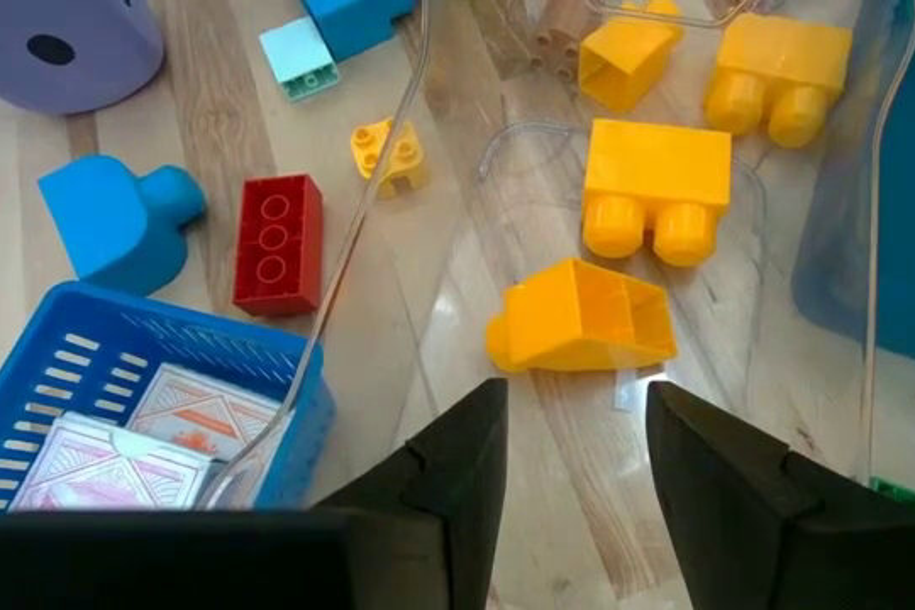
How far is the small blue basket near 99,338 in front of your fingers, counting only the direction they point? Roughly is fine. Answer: About 11cm
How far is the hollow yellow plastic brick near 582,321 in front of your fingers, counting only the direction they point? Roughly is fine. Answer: About 9cm
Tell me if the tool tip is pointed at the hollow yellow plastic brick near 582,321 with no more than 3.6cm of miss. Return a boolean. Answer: True
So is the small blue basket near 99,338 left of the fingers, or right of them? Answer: Left
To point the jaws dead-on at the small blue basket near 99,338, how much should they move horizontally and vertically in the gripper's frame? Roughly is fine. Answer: 19cm left, then 3cm down
